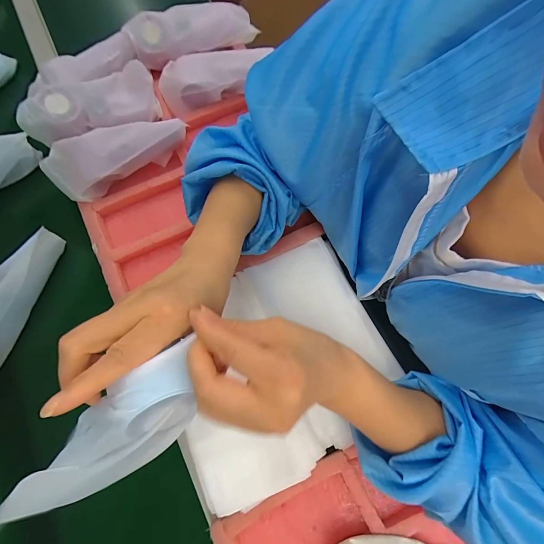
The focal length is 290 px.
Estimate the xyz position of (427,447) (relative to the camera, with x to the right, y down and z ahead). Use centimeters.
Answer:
(13.3, 15.0, 24.5)

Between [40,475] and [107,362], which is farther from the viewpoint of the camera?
[40,475]

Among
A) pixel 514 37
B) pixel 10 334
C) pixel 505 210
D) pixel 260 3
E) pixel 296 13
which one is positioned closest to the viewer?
pixel 514 37

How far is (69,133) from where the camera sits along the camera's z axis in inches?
17.20

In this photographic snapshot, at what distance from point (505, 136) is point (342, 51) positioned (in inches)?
5.51

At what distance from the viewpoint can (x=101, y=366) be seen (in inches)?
7.03

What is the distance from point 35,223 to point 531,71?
67.0cm

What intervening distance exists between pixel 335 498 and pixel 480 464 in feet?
0.575

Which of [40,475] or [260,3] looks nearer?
[40,475]

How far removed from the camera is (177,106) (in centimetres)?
45.4

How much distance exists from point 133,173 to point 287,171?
0.260 meters

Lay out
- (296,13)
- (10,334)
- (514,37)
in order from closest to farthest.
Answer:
(514,37) < (10,334) < (296,13)

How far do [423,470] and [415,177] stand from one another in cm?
23.9

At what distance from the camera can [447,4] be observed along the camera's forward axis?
0.169 metres

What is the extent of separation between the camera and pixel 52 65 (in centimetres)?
44.4

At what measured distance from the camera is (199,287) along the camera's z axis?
0.230 metres

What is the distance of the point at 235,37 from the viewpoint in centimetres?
48.4

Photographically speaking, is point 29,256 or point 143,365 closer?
point 143,365

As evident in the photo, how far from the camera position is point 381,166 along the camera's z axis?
9.94 inches

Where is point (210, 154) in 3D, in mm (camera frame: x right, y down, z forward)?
(-67, -130, 332)

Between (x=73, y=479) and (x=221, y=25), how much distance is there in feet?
2.119

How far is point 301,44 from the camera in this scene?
0.261 m

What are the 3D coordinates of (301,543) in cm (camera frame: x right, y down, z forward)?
(3.4, 31.0, 32.9)
